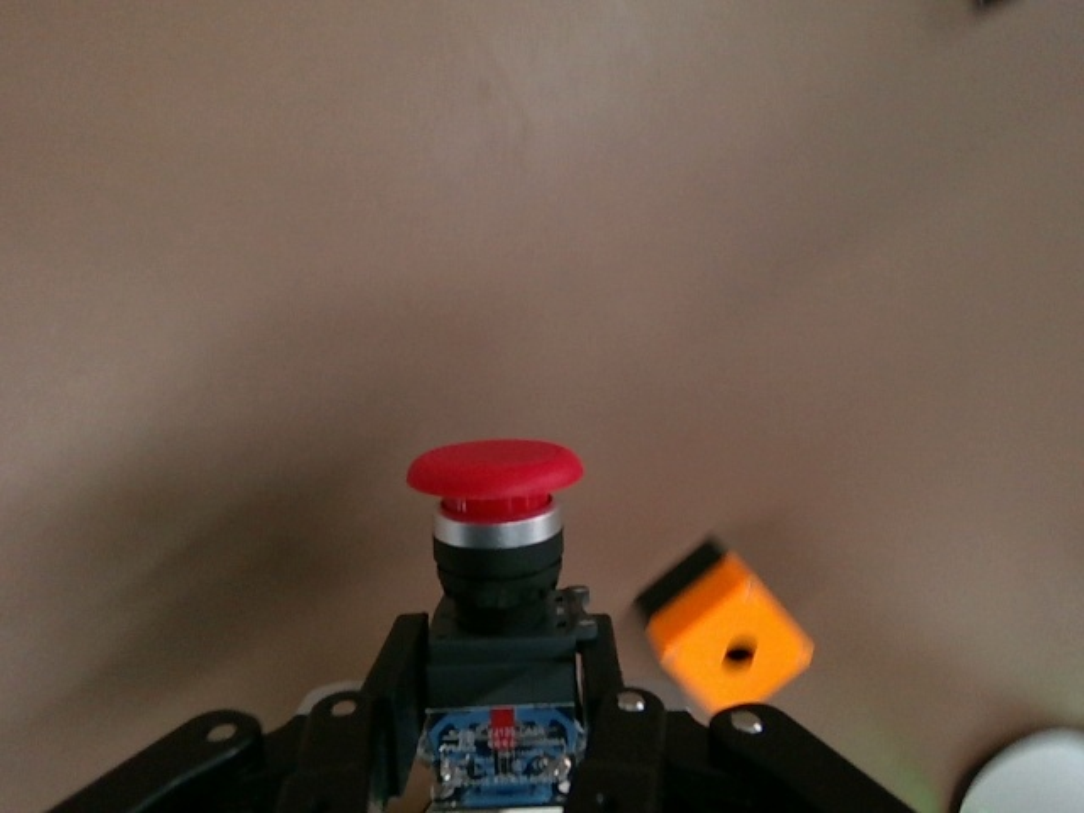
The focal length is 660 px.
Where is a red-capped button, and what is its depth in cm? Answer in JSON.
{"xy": [486, 481], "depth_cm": 13.2}
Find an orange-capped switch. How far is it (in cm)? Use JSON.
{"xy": [724, 639], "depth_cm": 40.4}
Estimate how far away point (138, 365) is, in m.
0.365
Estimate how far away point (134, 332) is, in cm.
36.0
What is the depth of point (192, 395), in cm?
37.5
